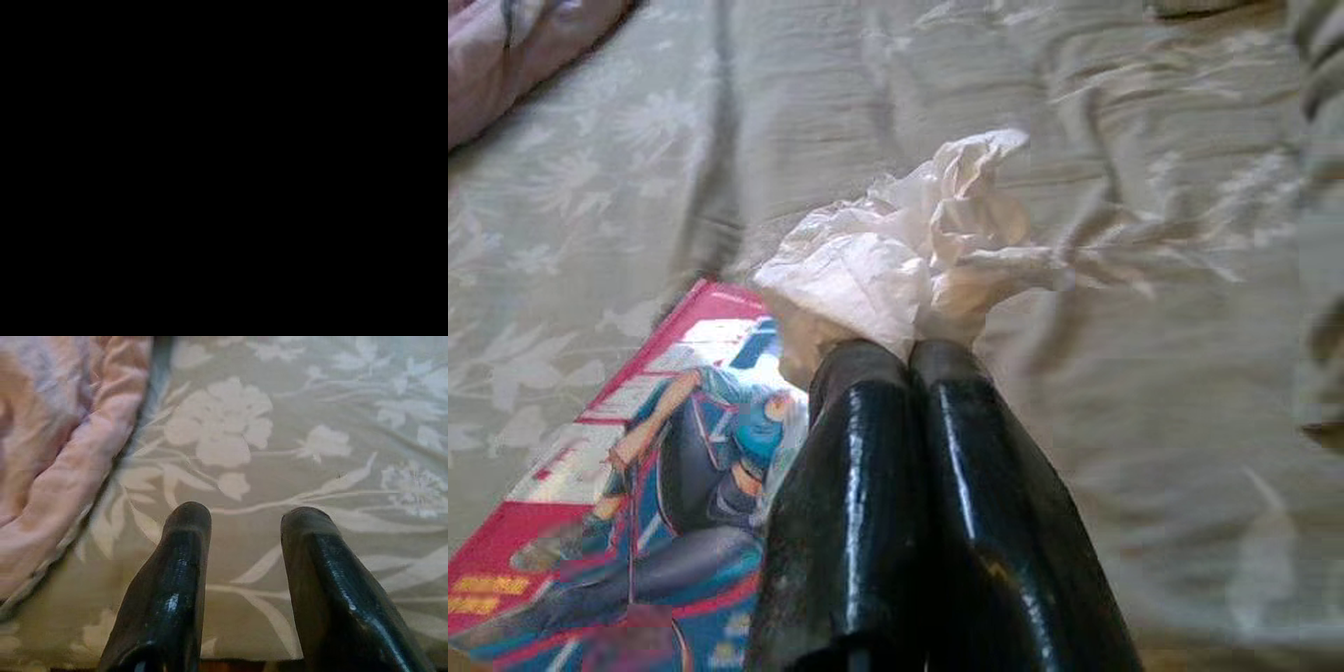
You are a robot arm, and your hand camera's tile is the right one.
Quick one: the tissue @ (905, 254) or the spot at (1112, 371), which is farther out from the camera?

I'd go with the spot at (1112, 371).

Estimate the depth separation of the spot at (609, 296) relative to the spot at (1072, 445). Answer in meters.

The spot at (609, 296) is 0.073 meters farther back.

How far does the spot at (687, 319) lie from the point of view of this shot? Answer in meters.

0.291 meters or so.

Identify the one closer to the camera: the spot at (837, 226) or the spot at (493, 367).

That would be the spot at (837, 226).

